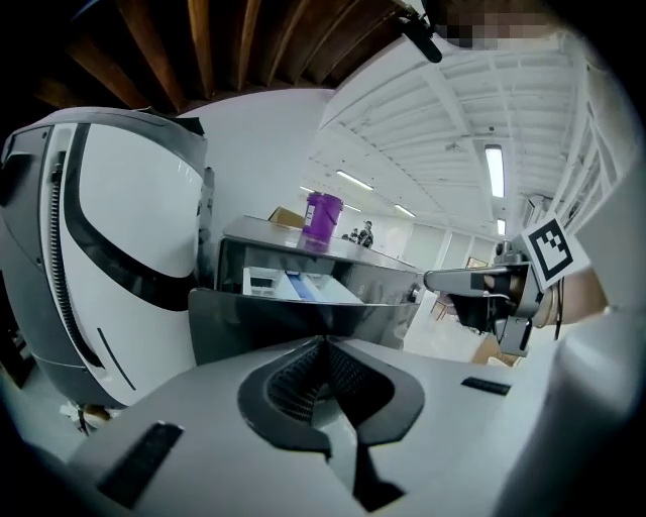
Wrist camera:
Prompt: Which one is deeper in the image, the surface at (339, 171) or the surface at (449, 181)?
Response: The surface at (339, 171)

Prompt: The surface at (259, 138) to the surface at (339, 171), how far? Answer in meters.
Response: 2.67 m

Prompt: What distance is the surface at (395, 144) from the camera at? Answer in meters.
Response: 2.12 m

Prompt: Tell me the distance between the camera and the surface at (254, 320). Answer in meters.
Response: 0.09 m

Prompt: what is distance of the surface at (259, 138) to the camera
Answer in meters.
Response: 1.18 m

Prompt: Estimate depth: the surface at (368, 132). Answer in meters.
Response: 2.05 m

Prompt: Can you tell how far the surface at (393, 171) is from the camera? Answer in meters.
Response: 2.92 m

